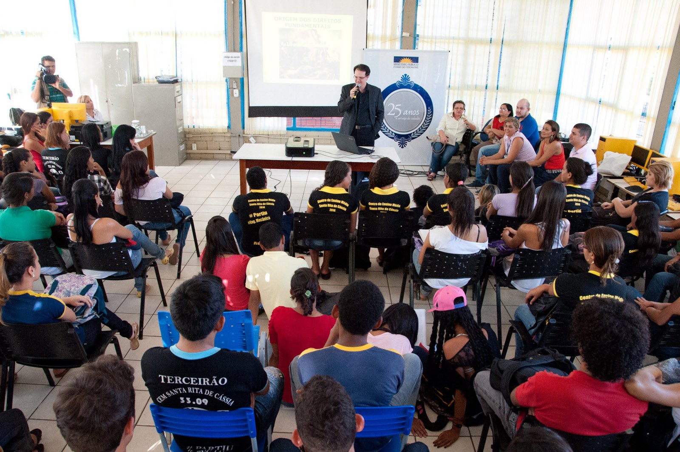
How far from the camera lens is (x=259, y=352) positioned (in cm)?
244

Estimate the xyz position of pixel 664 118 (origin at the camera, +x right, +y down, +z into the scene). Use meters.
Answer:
(3.56, -1.18, 5.16)

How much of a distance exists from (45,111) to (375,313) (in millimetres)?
5022

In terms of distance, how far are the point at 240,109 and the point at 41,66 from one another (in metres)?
2.77

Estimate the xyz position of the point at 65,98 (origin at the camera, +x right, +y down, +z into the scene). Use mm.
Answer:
(-3858, -1782, 6602)

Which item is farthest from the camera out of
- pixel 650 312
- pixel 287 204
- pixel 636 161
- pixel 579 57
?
pixel 579 57

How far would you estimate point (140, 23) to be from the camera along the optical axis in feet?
23.7

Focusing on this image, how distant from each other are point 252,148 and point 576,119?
191 inches

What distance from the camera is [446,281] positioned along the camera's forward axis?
127 inches

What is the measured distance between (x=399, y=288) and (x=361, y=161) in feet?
5.49

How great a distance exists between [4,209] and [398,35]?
5.91 meters

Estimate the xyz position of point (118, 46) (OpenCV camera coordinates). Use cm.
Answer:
(-331, -268, 703)

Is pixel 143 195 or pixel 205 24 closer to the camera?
pixel 143 195

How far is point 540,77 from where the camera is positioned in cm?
766

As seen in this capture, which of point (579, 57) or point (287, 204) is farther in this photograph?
point (579, 57)

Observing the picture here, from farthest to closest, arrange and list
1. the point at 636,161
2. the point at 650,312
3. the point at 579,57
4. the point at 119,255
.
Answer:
the point at 579,57, the point at 636,161, the point at 119,255, the point at 650,312

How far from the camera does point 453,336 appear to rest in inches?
93.4

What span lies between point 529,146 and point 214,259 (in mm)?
4355

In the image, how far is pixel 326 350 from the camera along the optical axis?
183cm

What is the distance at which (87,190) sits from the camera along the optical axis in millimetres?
3041

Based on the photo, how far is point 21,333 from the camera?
2.27 metres

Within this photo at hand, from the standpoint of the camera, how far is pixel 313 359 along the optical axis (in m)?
1.82

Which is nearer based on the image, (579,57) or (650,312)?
(650,312)
